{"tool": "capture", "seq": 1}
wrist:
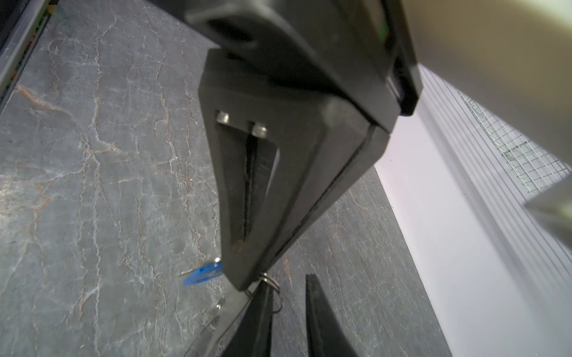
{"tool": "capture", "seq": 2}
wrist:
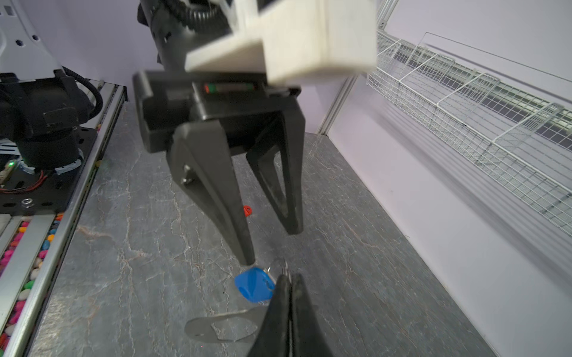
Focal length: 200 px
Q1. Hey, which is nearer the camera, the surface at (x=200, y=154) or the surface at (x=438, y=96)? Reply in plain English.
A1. It looks like the surface at (x=200, y=154) is nearer.

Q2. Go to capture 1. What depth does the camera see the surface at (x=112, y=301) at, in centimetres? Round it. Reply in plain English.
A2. I'd estimate 18 centimeters.

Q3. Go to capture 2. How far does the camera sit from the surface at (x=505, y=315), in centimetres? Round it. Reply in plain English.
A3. Around 43 centimeters.

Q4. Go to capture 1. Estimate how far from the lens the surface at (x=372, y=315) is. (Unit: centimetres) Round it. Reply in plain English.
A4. 35 centimeters, roughly.

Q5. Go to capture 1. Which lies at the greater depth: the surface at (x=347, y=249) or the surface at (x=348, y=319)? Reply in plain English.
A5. Looks like the surface at (x=347, y=249).

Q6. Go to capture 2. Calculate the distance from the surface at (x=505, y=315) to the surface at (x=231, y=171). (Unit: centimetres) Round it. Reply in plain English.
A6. Around 65 centimeters.

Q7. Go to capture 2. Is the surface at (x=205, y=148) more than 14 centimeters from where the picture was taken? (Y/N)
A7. N

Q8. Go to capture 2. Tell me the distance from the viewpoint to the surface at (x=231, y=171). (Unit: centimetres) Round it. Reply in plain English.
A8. The surface at (x=231, y=171) sits about 11 centimeters away.

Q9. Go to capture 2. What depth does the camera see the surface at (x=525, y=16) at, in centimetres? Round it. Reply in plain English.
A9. It's 41 centimeters away.

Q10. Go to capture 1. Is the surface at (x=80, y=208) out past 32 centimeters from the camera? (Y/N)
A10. N

